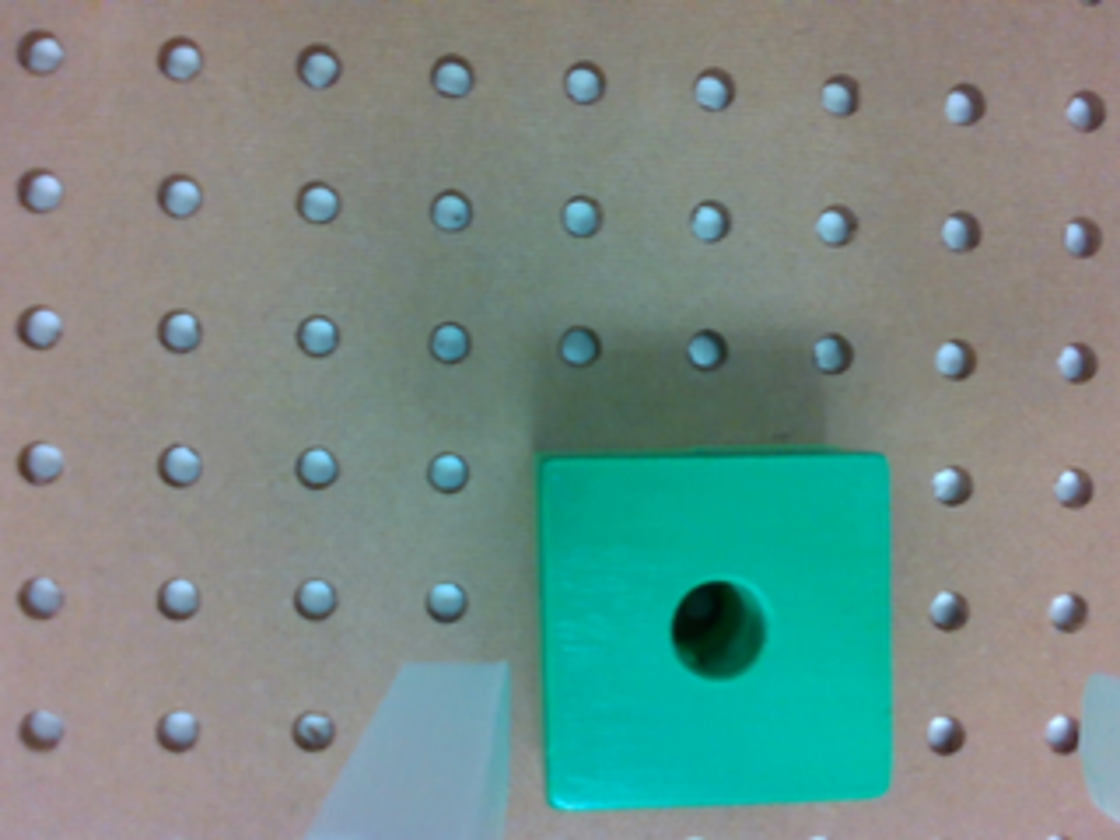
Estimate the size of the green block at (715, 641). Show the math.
Actual size ≈ 6.0 cm
Endpoints: (712, 452), (719, 802)
Size in the image = √((719 − 712)² + (802 − 452)²) = 350 px
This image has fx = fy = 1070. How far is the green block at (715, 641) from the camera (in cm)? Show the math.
Distance = focal length × actual size ÷ size in the image = 1070 × 6.0 ÷ 350 = 18.3 cm
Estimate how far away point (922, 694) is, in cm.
22.0
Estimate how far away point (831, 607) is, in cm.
18.6
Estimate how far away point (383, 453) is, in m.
0.209
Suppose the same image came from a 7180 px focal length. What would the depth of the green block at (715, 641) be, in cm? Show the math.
Distance = focal length × actual size ÷ size in the image = 7180 × 6.0 ÷ 350 = 123.1 cm
